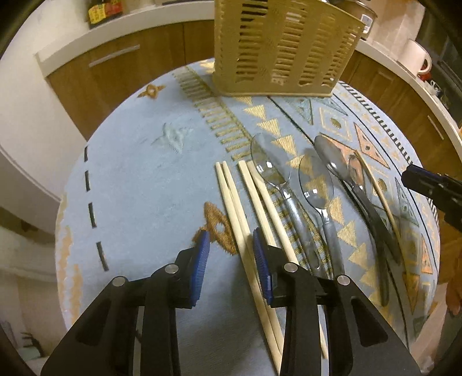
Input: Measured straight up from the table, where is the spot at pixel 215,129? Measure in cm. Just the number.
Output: 0.0
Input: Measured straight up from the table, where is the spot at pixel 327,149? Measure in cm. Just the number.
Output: 1.6
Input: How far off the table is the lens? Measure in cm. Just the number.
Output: 13.3
